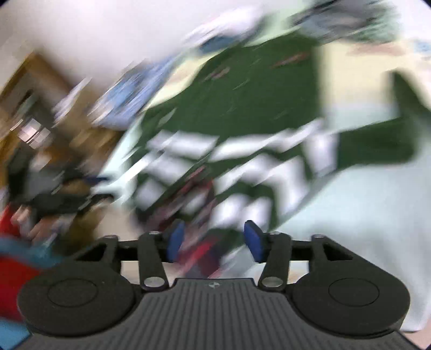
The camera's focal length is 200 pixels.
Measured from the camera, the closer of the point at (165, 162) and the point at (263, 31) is the point at (165, 162).
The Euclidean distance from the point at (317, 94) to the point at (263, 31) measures 0.394m.
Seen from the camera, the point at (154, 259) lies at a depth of 0.069m.
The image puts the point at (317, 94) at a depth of 0.270m.
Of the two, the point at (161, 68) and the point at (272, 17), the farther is the point at (161, 68).
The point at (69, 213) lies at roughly 0.217m from the camera.
